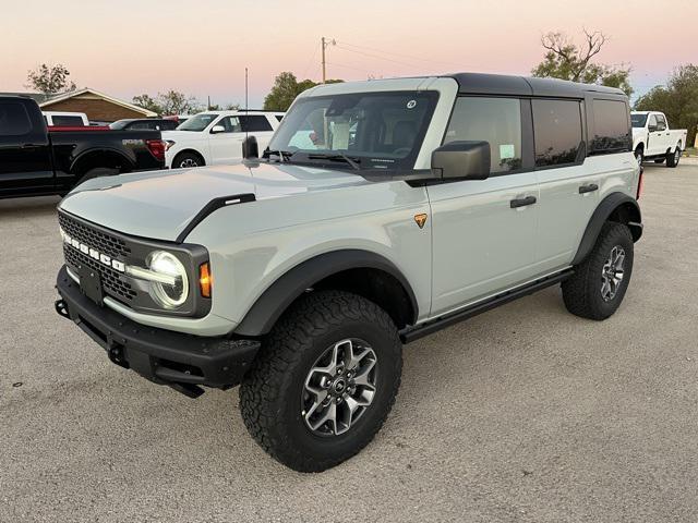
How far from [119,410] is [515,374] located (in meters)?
2.48

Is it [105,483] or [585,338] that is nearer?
[105,483]

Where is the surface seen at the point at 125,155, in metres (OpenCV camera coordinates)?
(-3.91, -1.86, 9.40)

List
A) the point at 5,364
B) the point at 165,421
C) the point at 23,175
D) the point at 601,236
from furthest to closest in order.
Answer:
the point at 23,175 → the point at 601,236 → the point at 5,364 → the point at 165,421

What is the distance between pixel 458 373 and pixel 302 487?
1.50 meters

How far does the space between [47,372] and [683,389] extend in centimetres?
411

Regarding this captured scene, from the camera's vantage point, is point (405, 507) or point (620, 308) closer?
point (405, 507)

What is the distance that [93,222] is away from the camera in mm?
2551

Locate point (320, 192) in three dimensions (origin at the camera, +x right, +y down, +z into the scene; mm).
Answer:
(-134, -322, 2492)

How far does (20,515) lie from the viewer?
227 centimetres

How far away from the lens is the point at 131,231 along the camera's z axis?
2273 millimetres

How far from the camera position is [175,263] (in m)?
2.15

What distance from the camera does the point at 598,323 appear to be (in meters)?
4.51

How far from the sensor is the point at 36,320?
443 cm

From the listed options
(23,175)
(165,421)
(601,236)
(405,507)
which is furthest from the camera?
(23,175)

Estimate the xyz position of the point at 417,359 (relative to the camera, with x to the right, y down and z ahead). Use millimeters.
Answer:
(485, 694, 3814)

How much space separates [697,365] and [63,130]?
9.45 m

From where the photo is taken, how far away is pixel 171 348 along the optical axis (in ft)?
7.14

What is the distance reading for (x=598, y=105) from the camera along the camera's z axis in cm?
430

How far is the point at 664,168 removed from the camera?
20016 mm

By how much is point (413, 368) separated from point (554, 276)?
1.33m

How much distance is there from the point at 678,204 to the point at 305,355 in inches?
454

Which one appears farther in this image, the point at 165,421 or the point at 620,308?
the point at 620,308
